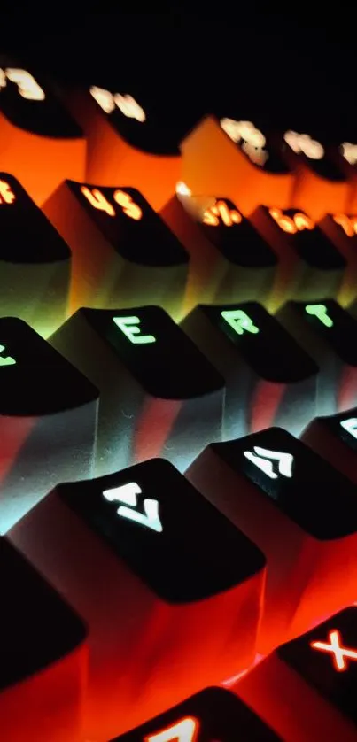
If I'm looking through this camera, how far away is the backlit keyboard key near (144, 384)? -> around 11.5cm
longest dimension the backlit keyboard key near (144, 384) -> around 1.9cm
